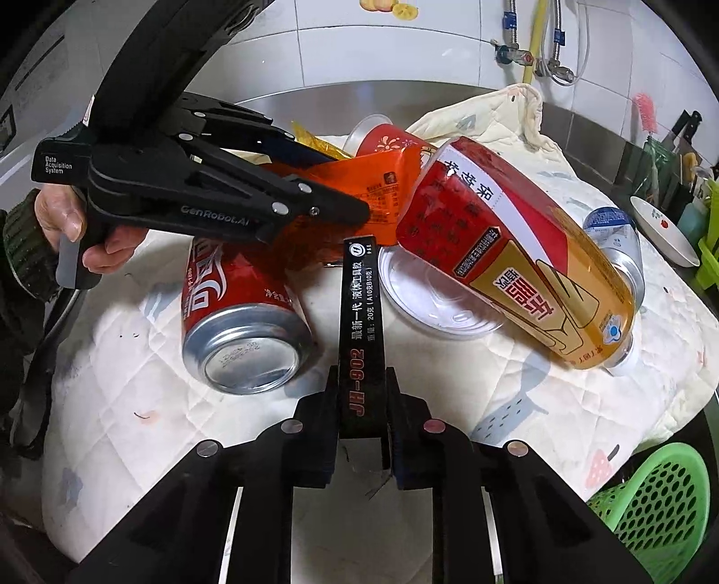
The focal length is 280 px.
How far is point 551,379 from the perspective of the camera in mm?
136

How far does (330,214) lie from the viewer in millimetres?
127

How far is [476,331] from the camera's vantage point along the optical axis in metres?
0.163

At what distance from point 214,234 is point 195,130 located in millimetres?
55

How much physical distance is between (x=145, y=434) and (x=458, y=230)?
21.5 centimetres

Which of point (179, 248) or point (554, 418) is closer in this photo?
point (554, 418)

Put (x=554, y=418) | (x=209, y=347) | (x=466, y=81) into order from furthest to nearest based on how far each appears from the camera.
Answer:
(x=466, y=81), (x=554, y=418), (x=209, y=347)

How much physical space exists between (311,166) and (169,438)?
0.194 metres

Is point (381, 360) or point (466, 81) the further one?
point (466, 81)

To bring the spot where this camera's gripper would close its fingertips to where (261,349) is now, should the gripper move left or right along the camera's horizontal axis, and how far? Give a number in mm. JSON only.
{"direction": "left", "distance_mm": 42}

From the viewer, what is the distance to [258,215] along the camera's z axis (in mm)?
88

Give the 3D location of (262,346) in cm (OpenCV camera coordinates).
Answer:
(-4.0, 1.7, 11.0)

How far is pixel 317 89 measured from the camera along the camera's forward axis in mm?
321

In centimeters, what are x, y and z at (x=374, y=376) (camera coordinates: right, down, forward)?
(0.6, 2.6, 10.1)

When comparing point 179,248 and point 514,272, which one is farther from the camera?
point 179,248

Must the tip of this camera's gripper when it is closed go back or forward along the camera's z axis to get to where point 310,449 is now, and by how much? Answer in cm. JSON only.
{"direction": "back", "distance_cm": 5.9}

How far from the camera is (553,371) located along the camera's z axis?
0.458 ft

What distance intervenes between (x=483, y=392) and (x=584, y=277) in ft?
0.270

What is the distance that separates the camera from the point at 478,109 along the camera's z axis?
0.359m

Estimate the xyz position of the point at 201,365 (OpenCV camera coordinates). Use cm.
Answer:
(-6.7, 2.5, 10.3)

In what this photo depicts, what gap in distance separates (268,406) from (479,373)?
121mm

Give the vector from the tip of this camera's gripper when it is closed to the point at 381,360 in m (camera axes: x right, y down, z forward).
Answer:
(0.008, -0.015, -0.024)

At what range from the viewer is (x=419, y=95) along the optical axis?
36.0 cm

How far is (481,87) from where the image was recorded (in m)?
0.367

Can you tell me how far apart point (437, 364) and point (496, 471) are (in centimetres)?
9.2

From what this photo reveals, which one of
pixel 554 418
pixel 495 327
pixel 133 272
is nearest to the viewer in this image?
pixel 554 418

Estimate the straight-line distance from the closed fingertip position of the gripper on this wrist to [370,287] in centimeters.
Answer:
4.5
